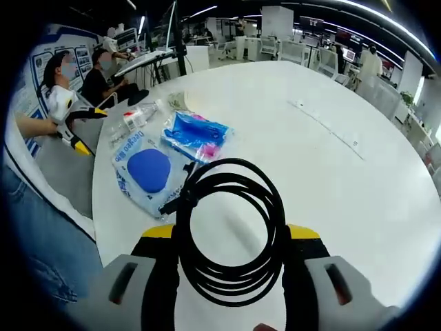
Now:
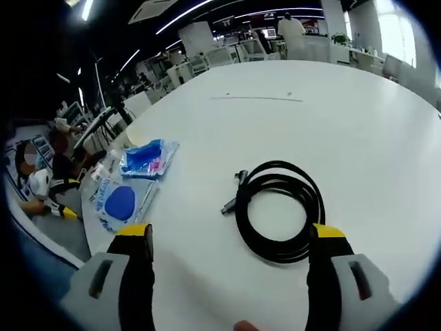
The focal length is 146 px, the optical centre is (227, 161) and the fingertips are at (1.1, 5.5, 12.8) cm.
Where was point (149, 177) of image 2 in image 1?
[197, 161]
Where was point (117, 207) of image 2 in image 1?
[144, 172]
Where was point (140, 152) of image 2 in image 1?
[196, 125]
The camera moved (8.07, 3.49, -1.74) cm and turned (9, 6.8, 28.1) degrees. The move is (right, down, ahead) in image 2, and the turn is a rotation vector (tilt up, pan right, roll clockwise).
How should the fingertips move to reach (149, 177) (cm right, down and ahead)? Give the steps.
Same point in image 1: (197, 161)
Lens distortion: too large to triangulate
Depth ≈ 24.2 cm
Right of the camera ≈ -14.3 cm
Down from the camera ≈ 3.0 cm
From the fingertips = (right, down, depth) - fingertips = (-14.3, 3.0, 24.2) - (1.1, 5.5, 12.8) = (-15.4, -2.5, 11.4) cm
Would closing now pinch that exact spot? no
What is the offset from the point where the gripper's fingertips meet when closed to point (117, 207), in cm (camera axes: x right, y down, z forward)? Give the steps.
Same point in image 1: (144, 172)
Lens distortion: too large to triangulate
Depth ≈ 21.8 cm
Right of the camera ≈ -21.8 cm
Down from the camera ≈ 9.1 cm
From the fingertips = (right, down, depth) - fingertips = (-21.8, 9.1, 21.8) - (1.1, 5.5, 12.8) = (-22.9, 3.6, 9.0) cm
Would closing now pinch that exact spot? no
